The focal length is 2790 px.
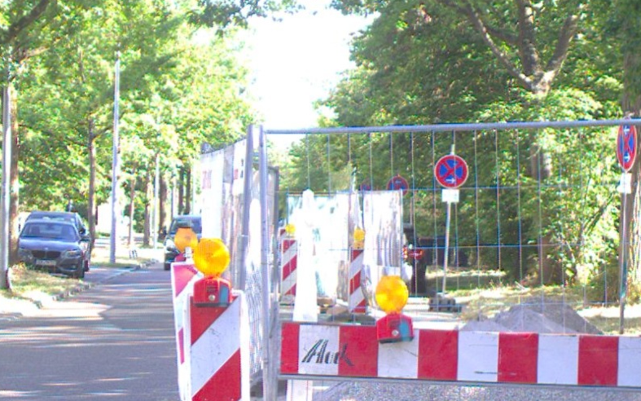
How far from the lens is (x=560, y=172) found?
5346 cm

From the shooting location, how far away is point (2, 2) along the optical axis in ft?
148

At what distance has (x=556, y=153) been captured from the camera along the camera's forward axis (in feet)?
176

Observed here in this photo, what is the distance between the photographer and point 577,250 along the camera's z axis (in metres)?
53.3

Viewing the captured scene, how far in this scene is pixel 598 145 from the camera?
167 ft

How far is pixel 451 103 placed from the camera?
2628 inches

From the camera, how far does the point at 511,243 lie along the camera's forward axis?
75963 mm
